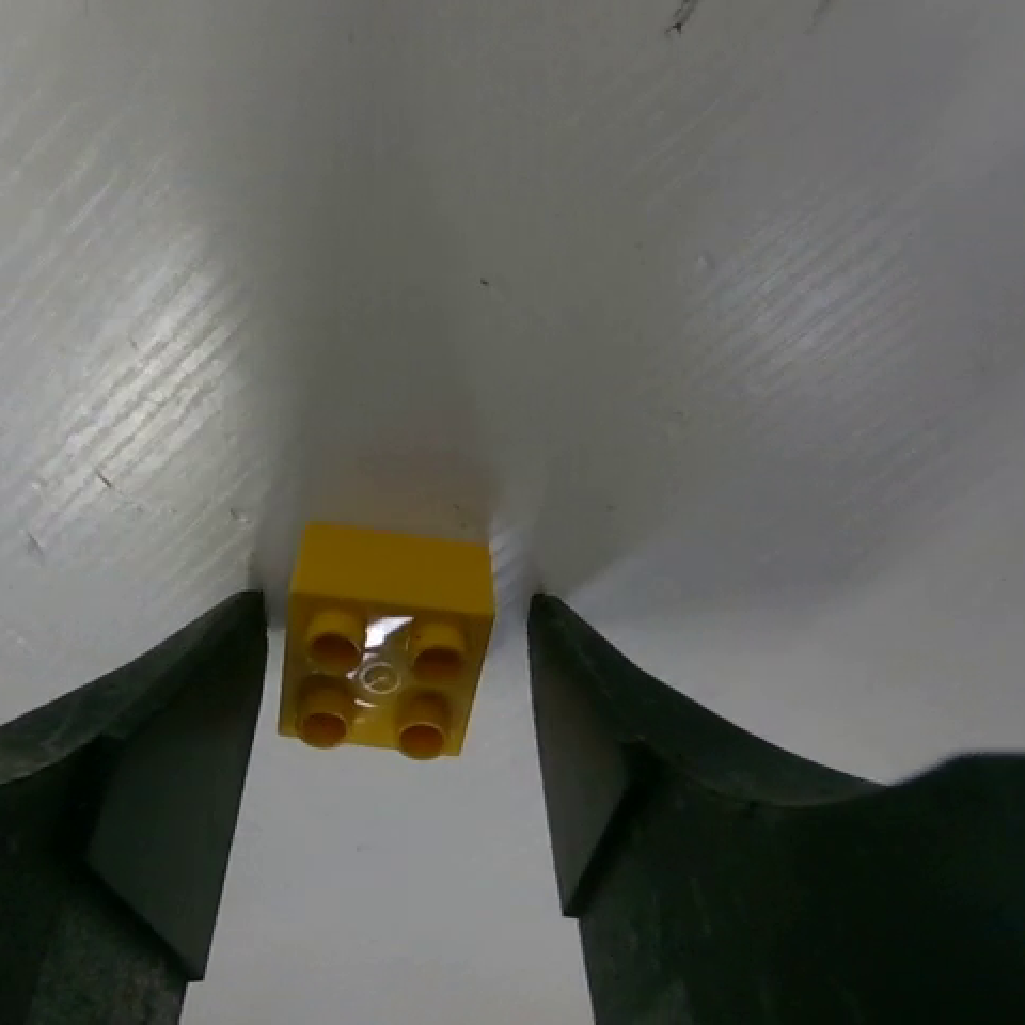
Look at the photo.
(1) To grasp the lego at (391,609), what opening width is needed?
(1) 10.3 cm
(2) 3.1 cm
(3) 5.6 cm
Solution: (2)
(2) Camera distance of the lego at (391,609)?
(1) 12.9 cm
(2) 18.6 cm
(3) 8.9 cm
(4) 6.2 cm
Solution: (1)
